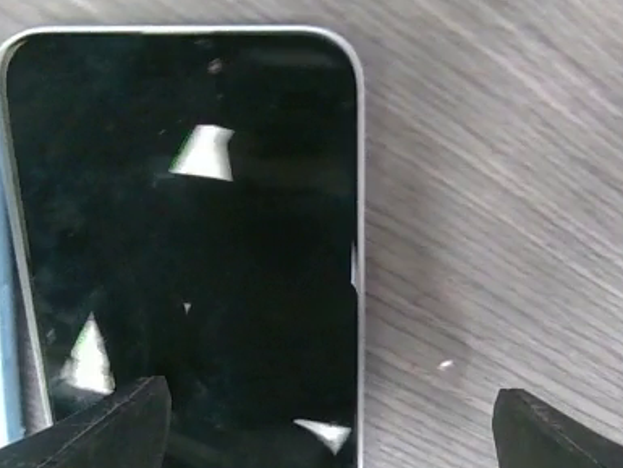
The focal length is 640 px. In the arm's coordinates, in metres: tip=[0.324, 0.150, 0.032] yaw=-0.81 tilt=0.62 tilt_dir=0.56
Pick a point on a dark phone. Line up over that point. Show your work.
Dark phone: pixel (186, 161)
Spot straight below the gripper: (321, 381)
Gap right in the picture ~ -0.030 m
Gap up in the picture ~ 0.054 m
Picture right, in the arm's axes = (cos(yaw), sin(yaw)) = (cos(-0.81), sin(-0.81)) = (0.689, -0.724)
Picture up, in the arm's axes = (-sin(yaw), cos(yaw)) = (0.724, 0.689)
Move = gap right * picture right + gap up * picture up = -0.030 * (0.689, -0.724) + 0.054 * (0.724, 0.689) = (0.018, 0.059) m
New position = tip + move = (0.324, 0.150) + (0.018, 0.059) = (0.342, 0.209) m
Length of the move = sqrt(0.018**2 + 0.059**2) = 0.062 m
Lined up before the move (within 0.02 m)? 0.062 >= 0.02, so no
